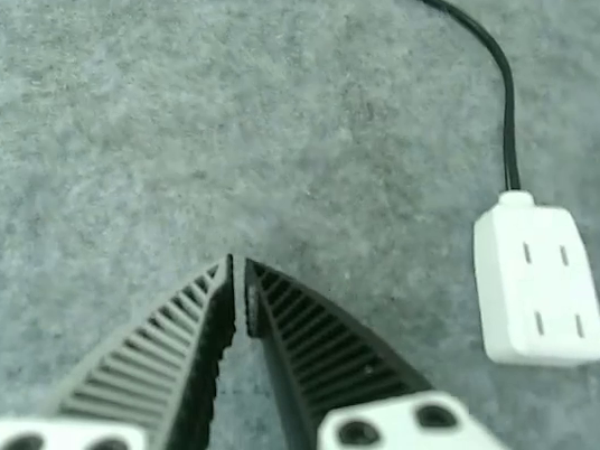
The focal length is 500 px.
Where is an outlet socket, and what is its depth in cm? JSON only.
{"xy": [538, 288], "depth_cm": 15.1}
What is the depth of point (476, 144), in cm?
19.6
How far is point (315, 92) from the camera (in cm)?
20.6
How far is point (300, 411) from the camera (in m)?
0.080
